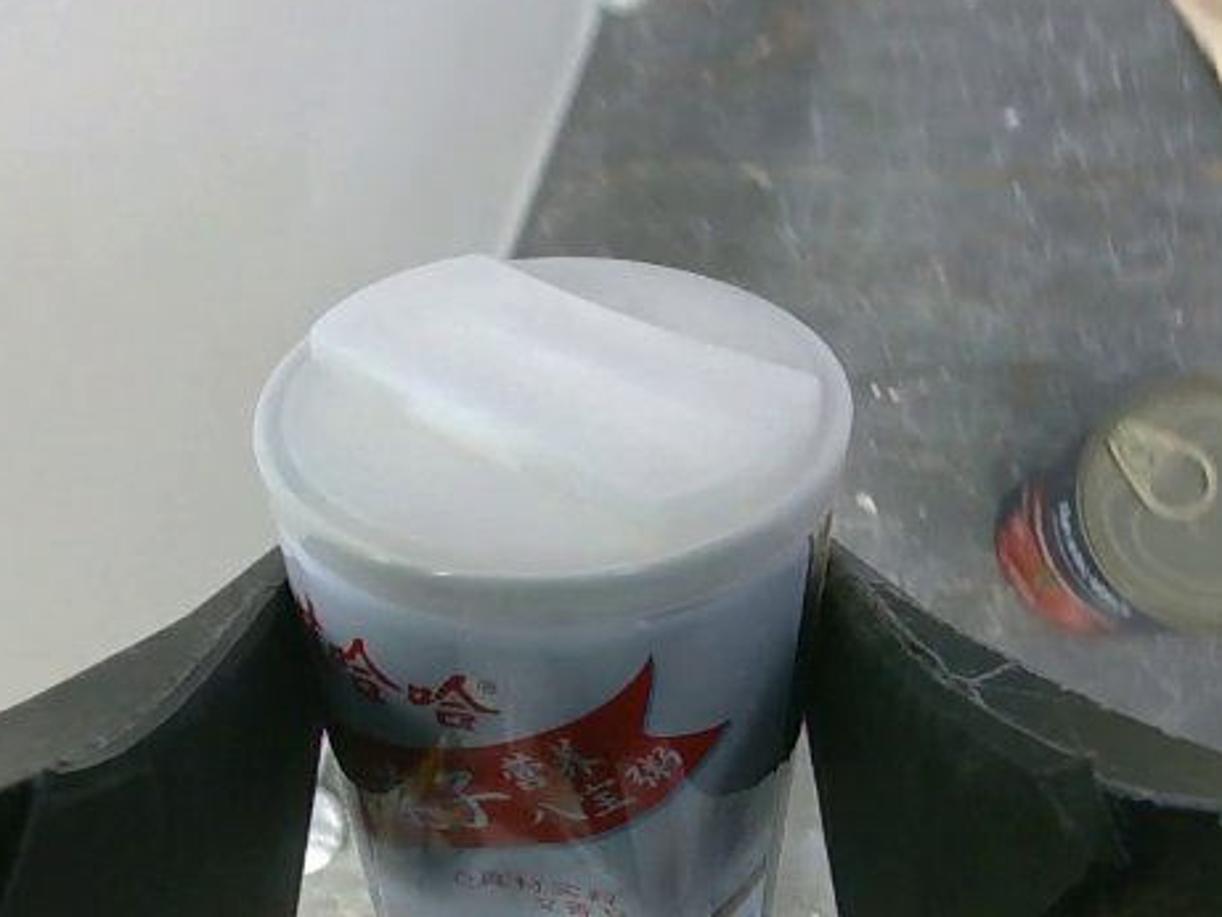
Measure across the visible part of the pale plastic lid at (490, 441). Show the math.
True size ≈ 6.3 cm
Endpoints: (255, 441), (846, 441)
Size in pixels = 846 − 255 = 591 px
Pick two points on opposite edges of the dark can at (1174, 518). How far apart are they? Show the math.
True size ≈ 7.2 cm
Endpoints: (1174, 385), (1174, 629)
Size in pixels = 629 − 385 = 244 px
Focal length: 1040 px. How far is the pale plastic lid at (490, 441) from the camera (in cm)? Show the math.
Distance = focal length × true size ÷ size in pixels = 1040 × 6.3 ÷ 591 = 11.1 cm
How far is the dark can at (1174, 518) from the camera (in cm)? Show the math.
Distance = focal length × true size ÷ size in pixels = 1040 × 7.2 ÷ 244 = 30.7 cm
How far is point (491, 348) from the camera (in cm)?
12.0
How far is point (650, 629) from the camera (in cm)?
9.7
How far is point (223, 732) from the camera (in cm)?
9.5
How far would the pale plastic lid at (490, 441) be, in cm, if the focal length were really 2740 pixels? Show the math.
Distance = focal length × true size ÷ size in pixels = 2740 × 6.3 ÷ 591 = 29.2 cm
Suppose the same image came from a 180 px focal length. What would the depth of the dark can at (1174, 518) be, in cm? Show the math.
Distance = focal length × true size ÷ size in pixels = 180 × 7.2 ÷ 244 = 5.3 cm
